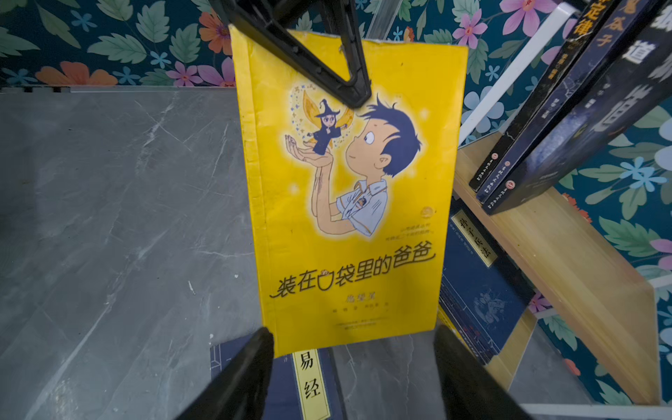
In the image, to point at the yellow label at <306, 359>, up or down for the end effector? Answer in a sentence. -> In the camera picture, the vertical way to aim at the yellow label at <306, 359> is down.
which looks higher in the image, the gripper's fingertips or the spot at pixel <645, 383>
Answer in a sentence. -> The gripper's fingertips are higher in the image.
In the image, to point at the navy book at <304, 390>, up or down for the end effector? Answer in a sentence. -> In the camera picture, the vertical way to aim at the navy book at <304, 390> is down.
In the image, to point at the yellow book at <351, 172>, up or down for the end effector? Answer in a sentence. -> In the camera picture, the vertical way to aim at the yellow book at <351, 172> is up.
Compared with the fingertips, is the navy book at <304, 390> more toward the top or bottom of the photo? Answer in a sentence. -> The navy book at <304, 390> is nearer the bottom of the photo than the fingertips.
